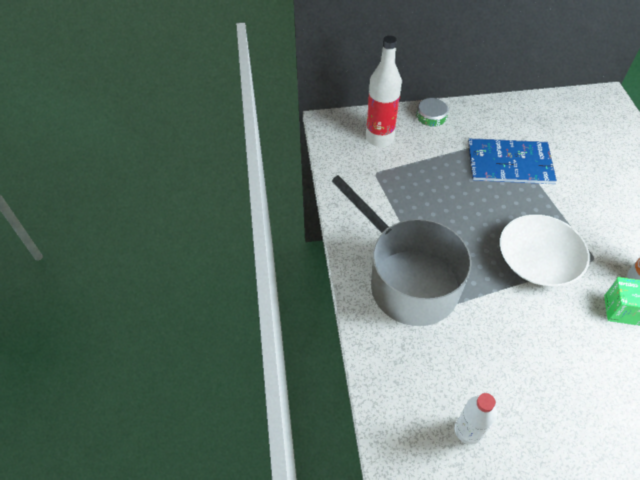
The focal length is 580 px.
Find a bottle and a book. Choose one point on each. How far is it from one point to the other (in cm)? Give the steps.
Bottle: pixel (383, 97), depth ≈ 140.5 cm
Book: pixel (511, 161), depth ≈ 148.7 cm
Offset in the image plane ≈ 36.6 cm
Depth offset = 148.7 − 140.5 = 8.2 cm
Total distance = √(offset in the image plane² + depth offset²) = √(36.6² + 8.2²) = 37.5 cm
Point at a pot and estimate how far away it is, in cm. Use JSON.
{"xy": [414, 266], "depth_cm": 130.7}
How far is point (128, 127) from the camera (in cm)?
248.9
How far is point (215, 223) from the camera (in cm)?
217.7
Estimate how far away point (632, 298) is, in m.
1.175
